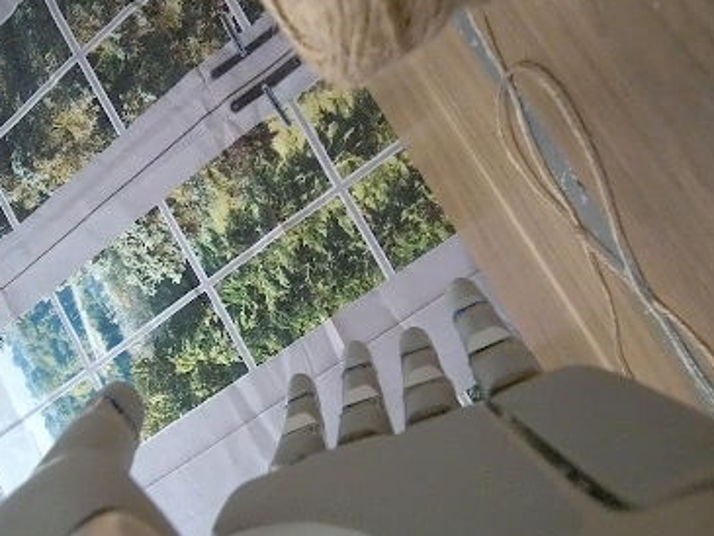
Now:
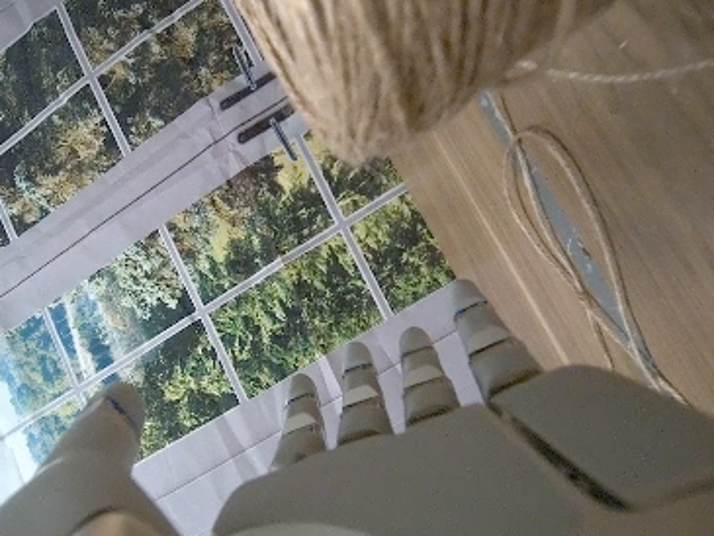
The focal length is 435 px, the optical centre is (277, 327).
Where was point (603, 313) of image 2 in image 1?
[598, 244]
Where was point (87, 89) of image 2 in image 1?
[76, 68]
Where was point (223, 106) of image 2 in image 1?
[215, 75]
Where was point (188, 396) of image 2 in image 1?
[199, 367]
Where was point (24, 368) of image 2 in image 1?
[37, 352]
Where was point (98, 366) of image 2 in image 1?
[109, 345]
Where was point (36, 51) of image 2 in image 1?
[22, 34]
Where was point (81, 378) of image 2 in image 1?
[93, 358]
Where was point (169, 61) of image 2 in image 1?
[157, 33]
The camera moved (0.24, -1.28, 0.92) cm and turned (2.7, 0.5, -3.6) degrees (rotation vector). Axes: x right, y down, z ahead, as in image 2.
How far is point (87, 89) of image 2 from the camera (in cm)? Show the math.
Match in image 1: (76, 68)
Lens distortion: small, but non-square pixels can throw off triangulation
Depth by eye: about 58.8 cm
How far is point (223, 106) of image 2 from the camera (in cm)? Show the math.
Match in image 1: (215, 75)
Lens distortion: small, but non-square pixels can throw off triangulation
Depth by eye: about 54.6 cm
